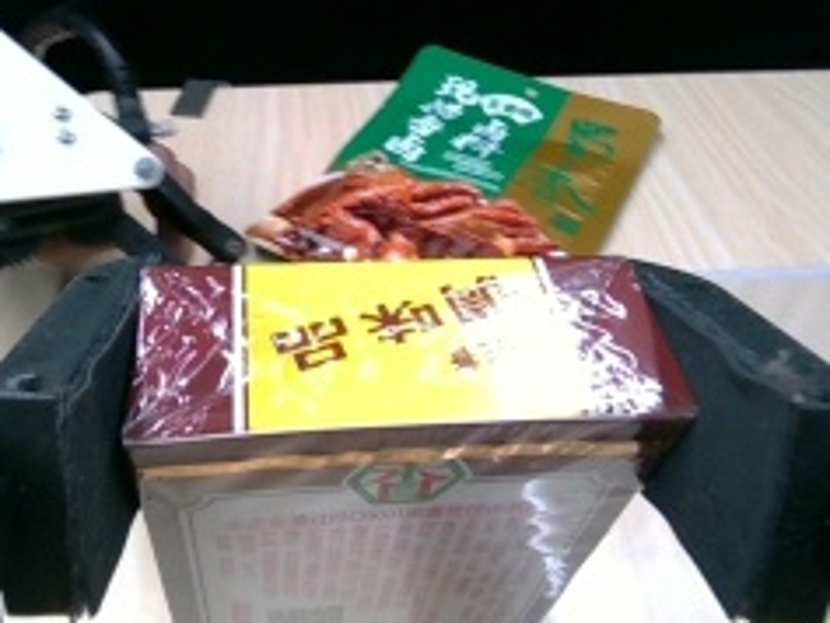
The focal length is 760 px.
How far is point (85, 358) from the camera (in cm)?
7.3
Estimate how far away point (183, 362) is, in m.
0.080
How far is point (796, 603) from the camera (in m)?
0.072
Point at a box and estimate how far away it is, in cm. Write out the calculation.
Location: (400, 421)
Edges: (138, 465), (649, 465)
Apparent span = 649 - 138 = 511 px
Physical span ~ 5.6 cm
Distance from the camera = focal length * physical span / apparent span = 760 * 5.6 / 511 = 8.3 cm
